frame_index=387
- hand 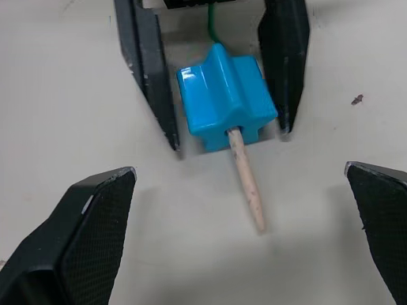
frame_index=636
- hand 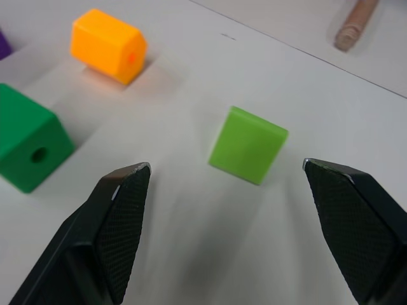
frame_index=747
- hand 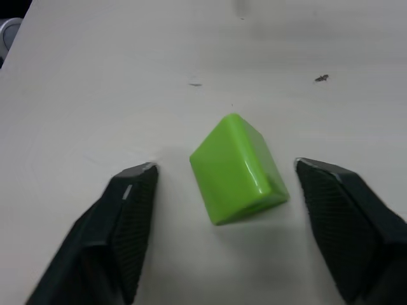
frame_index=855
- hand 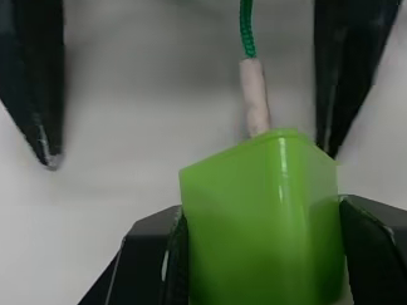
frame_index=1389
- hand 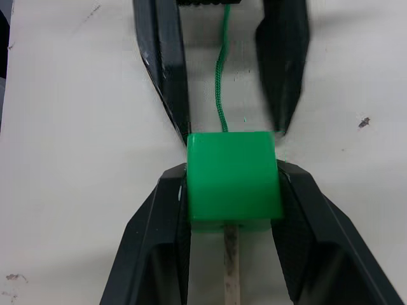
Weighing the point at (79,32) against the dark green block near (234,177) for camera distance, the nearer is the dark green block near (234,177).
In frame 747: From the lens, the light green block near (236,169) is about 8 cm away.
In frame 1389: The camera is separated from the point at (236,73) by 12 cm.
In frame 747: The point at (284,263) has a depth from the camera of 9 cm.
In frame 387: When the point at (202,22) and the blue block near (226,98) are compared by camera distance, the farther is the point at (202,22).
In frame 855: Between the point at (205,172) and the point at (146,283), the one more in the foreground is the point at (146,283).
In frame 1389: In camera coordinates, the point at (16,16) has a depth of 14 cm.
